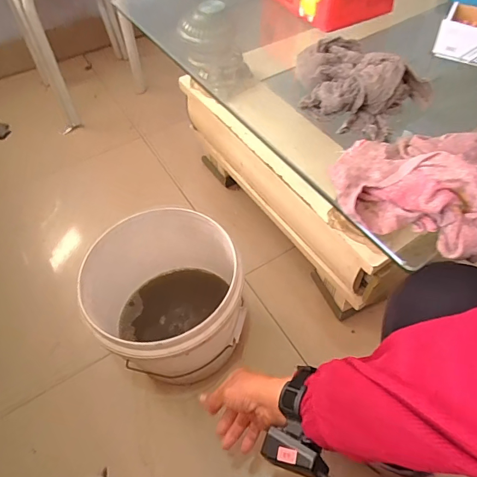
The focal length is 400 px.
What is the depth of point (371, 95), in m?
0.55
